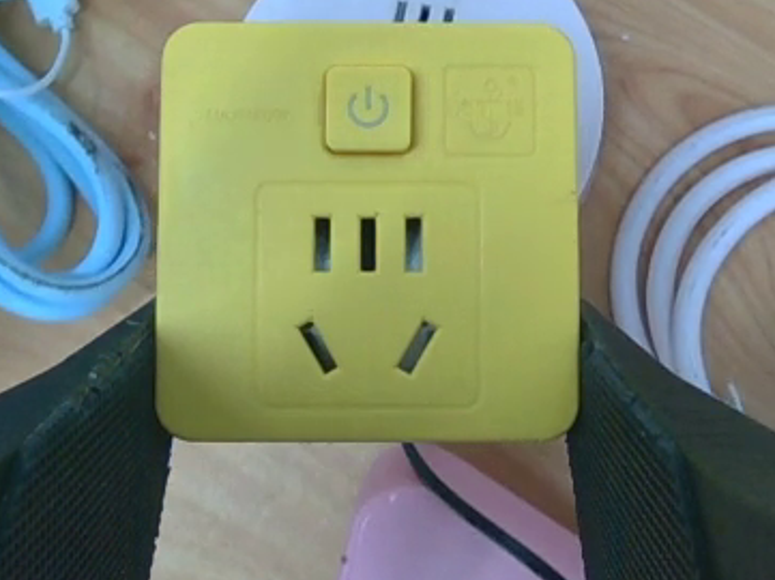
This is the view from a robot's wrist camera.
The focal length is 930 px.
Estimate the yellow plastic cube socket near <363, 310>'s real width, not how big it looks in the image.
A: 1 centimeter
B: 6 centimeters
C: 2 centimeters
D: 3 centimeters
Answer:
B
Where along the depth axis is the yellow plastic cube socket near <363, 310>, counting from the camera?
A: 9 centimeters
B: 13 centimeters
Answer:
B
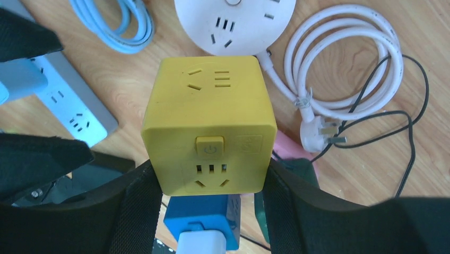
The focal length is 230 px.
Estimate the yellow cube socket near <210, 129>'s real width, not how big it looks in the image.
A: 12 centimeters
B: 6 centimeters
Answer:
B
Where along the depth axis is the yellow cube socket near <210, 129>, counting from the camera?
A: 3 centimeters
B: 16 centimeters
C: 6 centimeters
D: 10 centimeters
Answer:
D
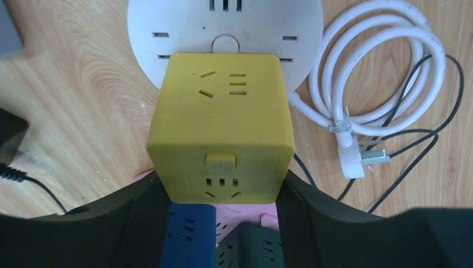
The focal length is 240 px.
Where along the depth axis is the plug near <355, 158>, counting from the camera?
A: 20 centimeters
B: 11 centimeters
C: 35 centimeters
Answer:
A
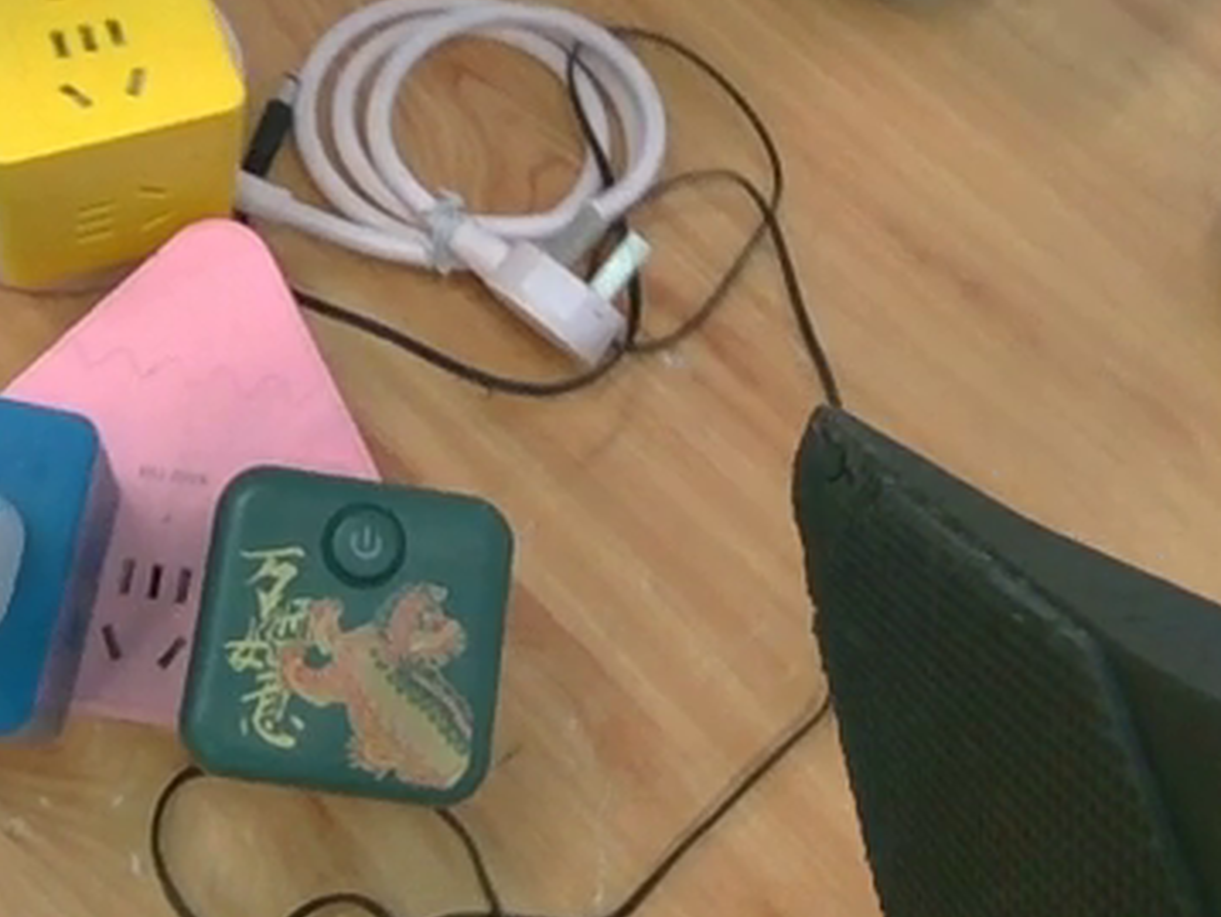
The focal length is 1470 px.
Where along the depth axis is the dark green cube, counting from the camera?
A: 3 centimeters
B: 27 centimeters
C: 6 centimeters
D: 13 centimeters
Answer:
B
